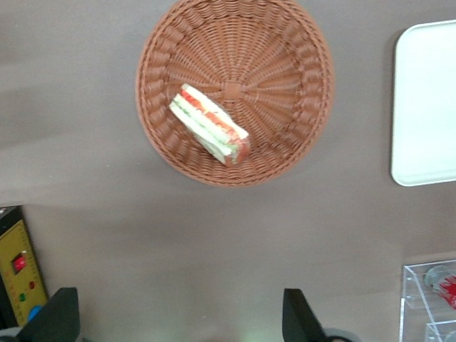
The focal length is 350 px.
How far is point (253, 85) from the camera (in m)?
0.553
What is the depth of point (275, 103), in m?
0.563
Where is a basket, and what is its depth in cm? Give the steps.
Position in the image: (269, 48)
Edges: (137, 74), (332, 95)
Size in pixels = √((332 − 137)² + (95 − 74)²) = 196 px
Real size ≈ 28.9 cm
Distance = focal length × real size ÷ size in pixels = 350 × 28.9 ÷ 196 = 51.6 cm
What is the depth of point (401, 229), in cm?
64.5
